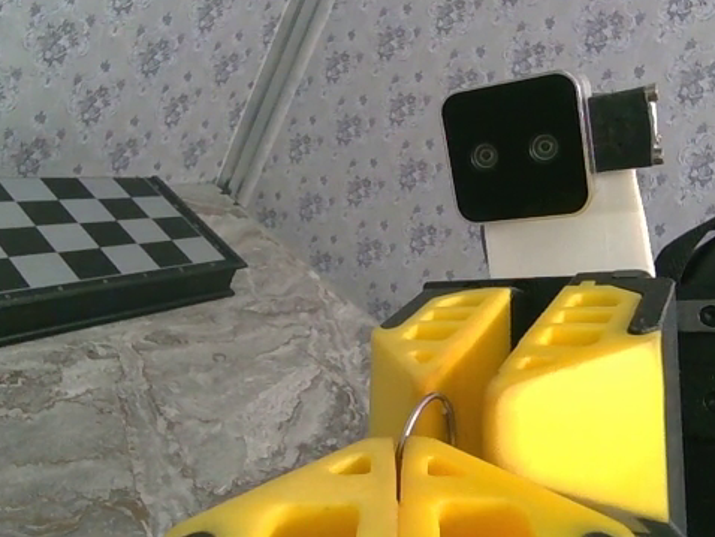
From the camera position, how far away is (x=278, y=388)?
0.57 m

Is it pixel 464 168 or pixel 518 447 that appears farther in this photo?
pixel 464 168

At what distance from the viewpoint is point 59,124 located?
645 mm

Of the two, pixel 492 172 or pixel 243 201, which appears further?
pixel 243 201

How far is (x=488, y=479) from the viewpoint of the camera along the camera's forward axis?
0.246 ft

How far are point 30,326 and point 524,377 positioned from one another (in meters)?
0.48

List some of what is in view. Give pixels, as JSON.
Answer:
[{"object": "keyring", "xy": [428, 418]}]

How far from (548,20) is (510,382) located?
0.66 metres

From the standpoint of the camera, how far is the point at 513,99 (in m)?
0.17

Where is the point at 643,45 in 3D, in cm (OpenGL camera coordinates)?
(30.9, 24.0, -60.9)

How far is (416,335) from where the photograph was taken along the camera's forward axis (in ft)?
0.44

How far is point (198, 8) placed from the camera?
27.15 inches

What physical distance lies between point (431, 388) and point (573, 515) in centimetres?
4.2

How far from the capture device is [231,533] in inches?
2.57

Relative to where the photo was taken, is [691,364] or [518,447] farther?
[691,364]

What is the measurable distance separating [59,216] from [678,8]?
65.6 centimetres

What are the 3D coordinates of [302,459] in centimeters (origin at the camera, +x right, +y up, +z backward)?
(-4.6, -16.3, -50.8)

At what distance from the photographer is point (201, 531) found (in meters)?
0.07
